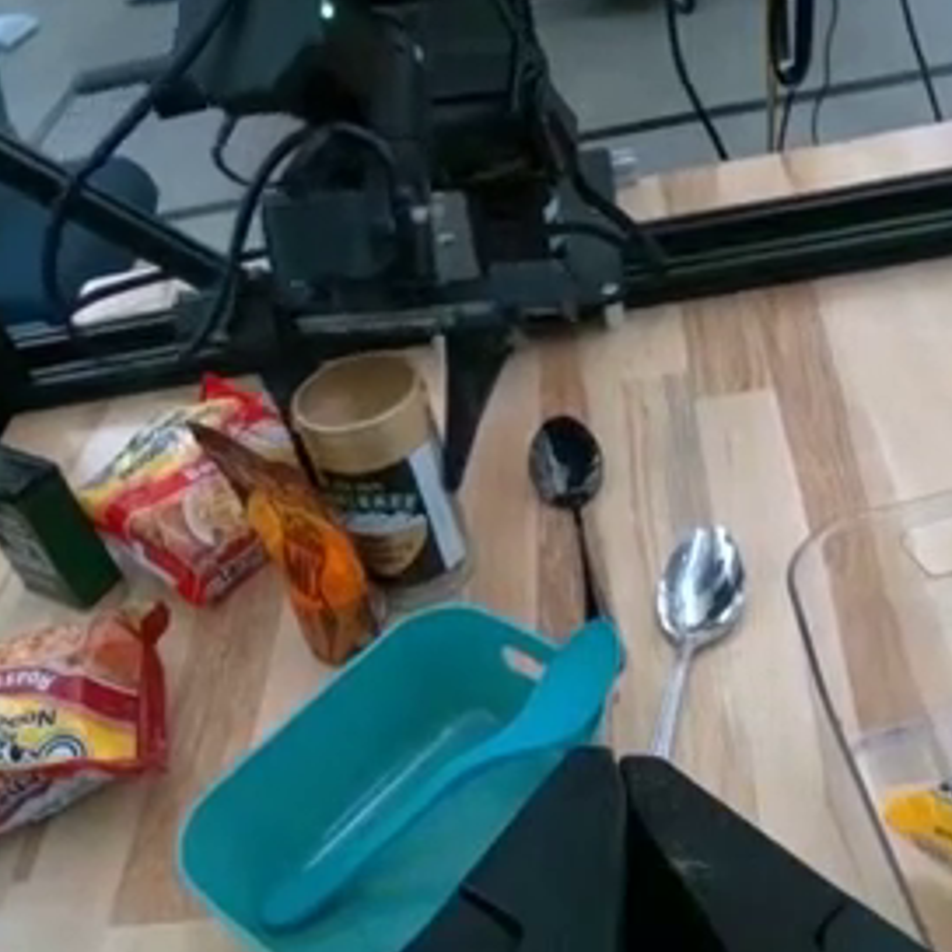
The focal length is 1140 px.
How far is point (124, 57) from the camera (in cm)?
108.9
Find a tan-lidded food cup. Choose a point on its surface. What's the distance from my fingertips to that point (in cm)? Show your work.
Where the fingertips would meet: pixel (624, 798), depth ≈ 10.9 cm
Tan-lidded food cup: pixel (362, 421), depth ≈ 52.8 cm
Ahead = object depth - fingertip depth = 52.8 - 10.9 = 41.9 cm
Right of the fingertips ≈ -8.1 cm
Down from the fingertips ≈ -10.4 cm
Distance = sqrt(ahead^2 + right^2 + down^2) = sqrt(41.9^2 + (-8.1)^2 + (-10.4)^2) = 43.9 cm
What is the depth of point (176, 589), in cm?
57.6
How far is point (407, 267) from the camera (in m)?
0.484
